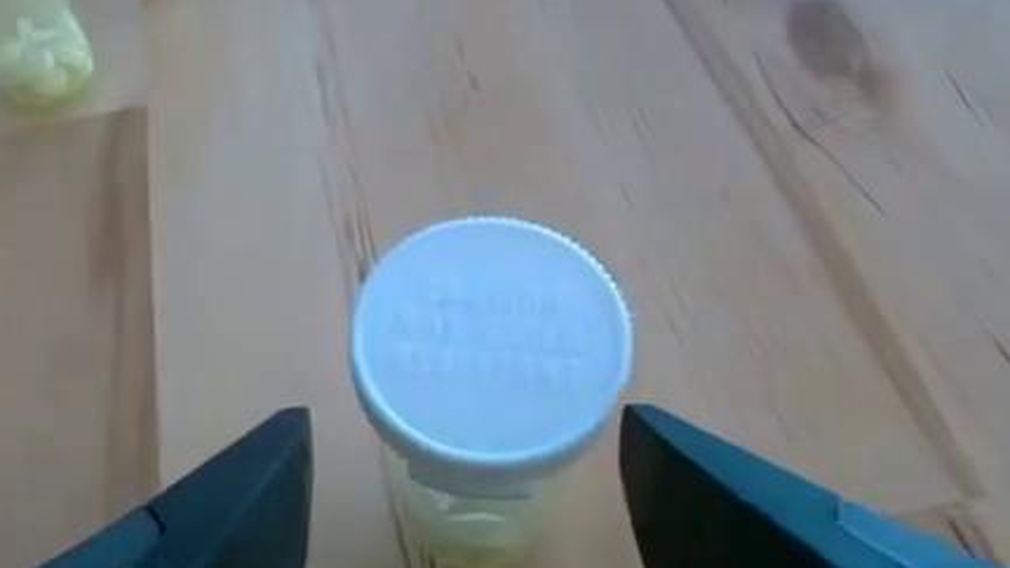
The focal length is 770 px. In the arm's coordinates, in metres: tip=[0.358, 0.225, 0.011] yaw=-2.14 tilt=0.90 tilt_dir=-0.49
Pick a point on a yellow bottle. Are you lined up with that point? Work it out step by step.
Yellow bottle: at (489, 390)
Where the gripper would land, going straight down: (483, 436)
Offset right in the picture ≈ 0.000 m
Offset up in the picture ≈ -0.013 m, after correcting for the viewing angle (in raw pixels, the point is above the landing spot)
Picture right, in the arm's axes = (cos(yaw), sin(yaw)) = (cos(-2.14), sin(-2.14)) = (-0.539, -0.842)
Picture up, in the arm's axes = (-sin(yaw), cos(yaw)) = (0.842, -0.539)
Move = offset right × picture right + offset up × picture up = 0.000 × (-0.539, -0.842) + (-0.013) × (0.842, -0.539) = (-0.011, 0.007) m
Target = tip + move = (0.358, 0.225) + (-0.011, 0.007) = (0.347, 0.232) m
Distance to move = √((-0.011)² + 0.007²) = 0.013 m
Lined up (within 0.02 m)? 0.013 < 0.02, so yes
